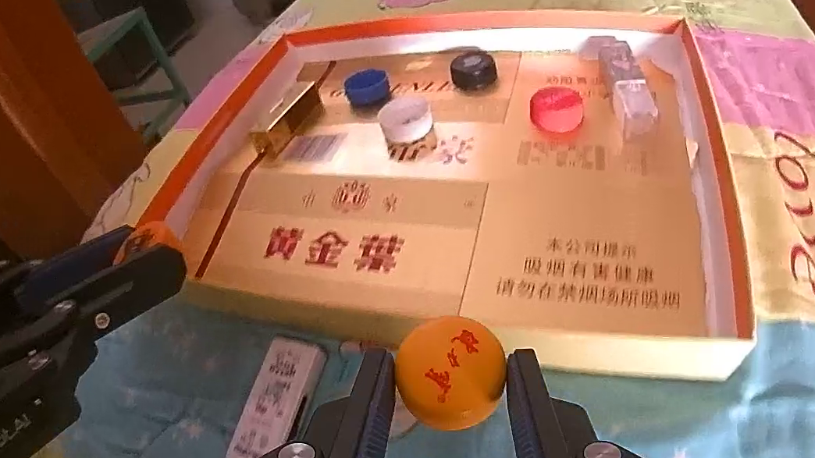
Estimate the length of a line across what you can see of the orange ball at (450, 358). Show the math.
True span ≈ 3.0 cm
Edge pixels: (450, 316), (450, 431)
Span in pixels = 431 - 316 = 115 px
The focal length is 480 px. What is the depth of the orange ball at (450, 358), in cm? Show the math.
Depth = focal length × true span / span in pixels = 480 × 3.0 / 115 = 12.5 cm
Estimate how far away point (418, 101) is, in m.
0.27
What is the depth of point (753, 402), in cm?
15.0
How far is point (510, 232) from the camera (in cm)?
21.9
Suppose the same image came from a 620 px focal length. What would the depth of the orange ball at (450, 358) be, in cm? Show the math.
Depth = focal length × true span / span in pixels = 620 × 3.0 / 115 = 16.2 cm
